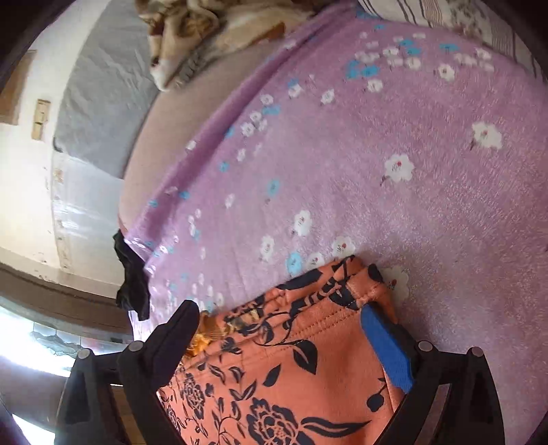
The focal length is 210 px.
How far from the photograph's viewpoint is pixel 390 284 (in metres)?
0.12

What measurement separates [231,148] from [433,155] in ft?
1.04

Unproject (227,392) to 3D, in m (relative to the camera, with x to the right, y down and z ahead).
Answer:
(-0.054, 0.162, 0.177)

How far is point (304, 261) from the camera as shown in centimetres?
18.1

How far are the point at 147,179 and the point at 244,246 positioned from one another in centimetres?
33.7

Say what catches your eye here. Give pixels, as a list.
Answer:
- wall (34,170)

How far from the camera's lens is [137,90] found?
333mm

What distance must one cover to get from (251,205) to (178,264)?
26.4cm

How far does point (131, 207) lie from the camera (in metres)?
0.46

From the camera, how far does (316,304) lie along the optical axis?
137 millimetres

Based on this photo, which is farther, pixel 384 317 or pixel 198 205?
pixel 198 205

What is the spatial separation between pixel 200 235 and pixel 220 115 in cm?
21.7

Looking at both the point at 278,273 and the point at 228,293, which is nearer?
the point at 278,273

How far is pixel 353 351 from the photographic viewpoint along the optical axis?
0.11 meters

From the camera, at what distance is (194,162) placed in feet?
1.20

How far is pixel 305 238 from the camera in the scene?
18.5cm

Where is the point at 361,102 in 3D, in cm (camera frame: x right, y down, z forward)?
(8.4, -13.7, 16.4)

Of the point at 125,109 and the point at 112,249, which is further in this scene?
the point at 112,249
